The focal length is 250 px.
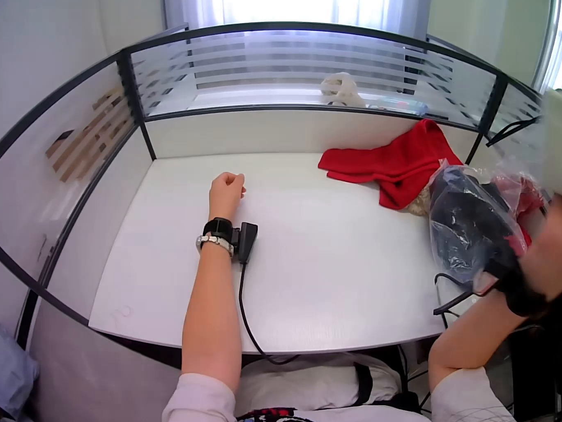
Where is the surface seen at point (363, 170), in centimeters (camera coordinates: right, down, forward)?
(19.7, -9.8, 58.2)

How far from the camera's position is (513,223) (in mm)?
341

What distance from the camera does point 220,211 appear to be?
44.4 centimetres

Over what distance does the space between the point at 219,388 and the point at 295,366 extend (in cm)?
20.7

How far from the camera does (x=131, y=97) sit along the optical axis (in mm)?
514

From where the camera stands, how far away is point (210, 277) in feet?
1.191

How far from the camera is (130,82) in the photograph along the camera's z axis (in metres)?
0.490

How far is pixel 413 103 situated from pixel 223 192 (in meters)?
0.735

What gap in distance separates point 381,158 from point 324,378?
50.5cm

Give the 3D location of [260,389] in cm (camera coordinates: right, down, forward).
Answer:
(-4.0, 31.8, 36.9)

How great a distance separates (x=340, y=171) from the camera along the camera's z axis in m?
0.601

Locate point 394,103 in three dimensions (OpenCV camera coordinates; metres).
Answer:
(0.392, -0.383, 0.768)

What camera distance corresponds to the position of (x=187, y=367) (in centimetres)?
26.9

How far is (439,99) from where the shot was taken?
0.785 metres

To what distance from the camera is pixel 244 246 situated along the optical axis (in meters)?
0.428

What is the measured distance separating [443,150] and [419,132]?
7.9cm
